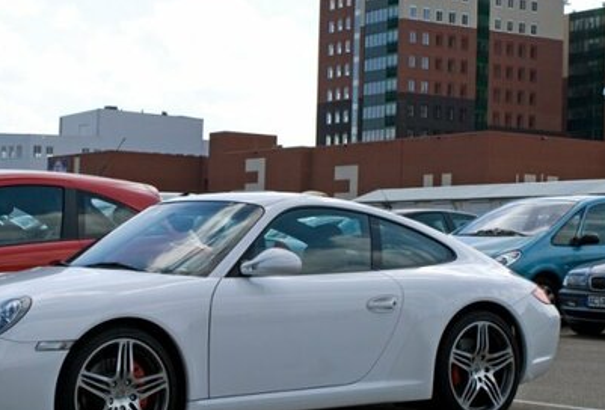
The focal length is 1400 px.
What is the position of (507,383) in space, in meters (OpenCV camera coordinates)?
(1.19, 1.04, 8.25)

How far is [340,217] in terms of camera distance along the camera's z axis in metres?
7.90

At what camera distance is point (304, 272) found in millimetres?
7569

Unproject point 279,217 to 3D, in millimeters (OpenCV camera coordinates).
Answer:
(-123, 70, 7618)

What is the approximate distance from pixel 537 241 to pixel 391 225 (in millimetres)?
9643

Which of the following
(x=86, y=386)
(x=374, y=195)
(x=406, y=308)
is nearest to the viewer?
(x=86, y=386)

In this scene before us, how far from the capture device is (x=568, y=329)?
57.5 feet

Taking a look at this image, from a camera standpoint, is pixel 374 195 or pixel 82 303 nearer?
pixel 82 303

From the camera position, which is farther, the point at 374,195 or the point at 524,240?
the point at 374,195

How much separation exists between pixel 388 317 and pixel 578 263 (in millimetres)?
10423

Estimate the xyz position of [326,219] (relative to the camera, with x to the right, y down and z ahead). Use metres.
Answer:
(0.13, 0.08, 7.81)

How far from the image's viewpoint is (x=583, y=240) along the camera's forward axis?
17.7m

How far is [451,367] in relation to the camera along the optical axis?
8.00 metres

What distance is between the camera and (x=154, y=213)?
7938mm

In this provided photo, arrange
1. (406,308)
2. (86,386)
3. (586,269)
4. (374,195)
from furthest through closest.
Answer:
(374,195) → (586,269) → (406,308) → (86,386)

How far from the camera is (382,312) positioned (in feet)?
25.3

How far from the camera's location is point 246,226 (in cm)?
749

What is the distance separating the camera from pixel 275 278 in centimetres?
739

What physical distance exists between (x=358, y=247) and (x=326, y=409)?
1060 mm

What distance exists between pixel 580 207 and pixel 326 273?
35.6 ft

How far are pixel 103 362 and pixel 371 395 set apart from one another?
167cm

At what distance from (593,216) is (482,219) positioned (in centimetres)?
146
